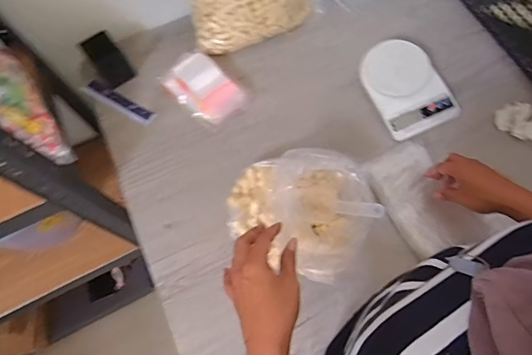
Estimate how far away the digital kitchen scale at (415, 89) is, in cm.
76.9
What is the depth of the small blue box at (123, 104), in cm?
78.4
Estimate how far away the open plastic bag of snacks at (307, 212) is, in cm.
64.9
